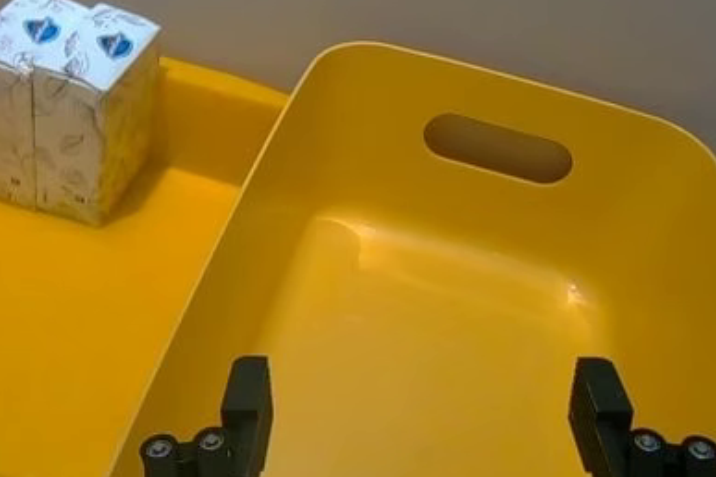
Prompt: Please tell me how long the small cream carton at pixel (98, 76) is. I need it in millimetres. Number only.
Response: 113

Prompt: From where this photo was taken, how far away is the deep yellow bin at pixel (422, 294)? I need it in millimetres. Number only.
Response: 410

Prompt: How far into the scene is the small cream carton at pixel (98, 76), counting from the camera? I need it in millimetres. Number only.
Response: 328

